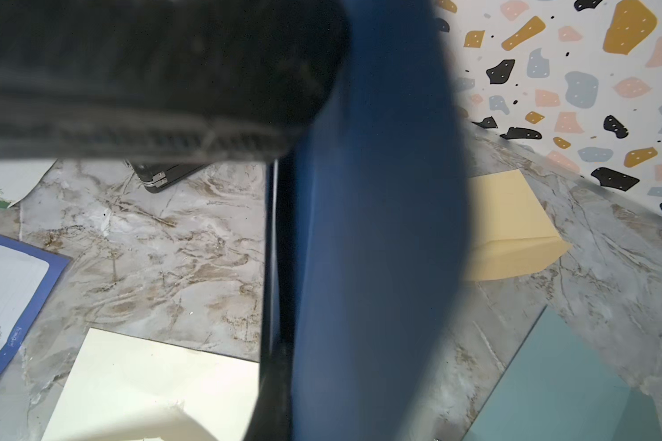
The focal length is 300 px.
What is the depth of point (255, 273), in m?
0.35
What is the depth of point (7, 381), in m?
0.29
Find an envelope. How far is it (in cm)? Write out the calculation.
Location: (518, 244)
Edges: (504, 172), (521, 275)
Size in the image = √((521 - 504)² + (275 - 172)²) = 104 px
Real size ≈ 14.7 cm
Depth = focal length · real size / size in the image = 300 · 14.7 / 104 = 42.4 cm
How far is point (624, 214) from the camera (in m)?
0.45
